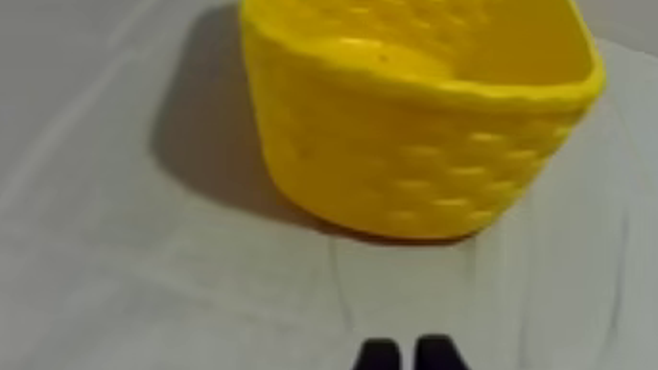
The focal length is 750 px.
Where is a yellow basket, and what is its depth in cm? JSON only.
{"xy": [409, 129], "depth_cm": 34.4}
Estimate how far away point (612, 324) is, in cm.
40.7
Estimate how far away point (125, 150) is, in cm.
42.4
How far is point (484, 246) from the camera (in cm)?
43.3
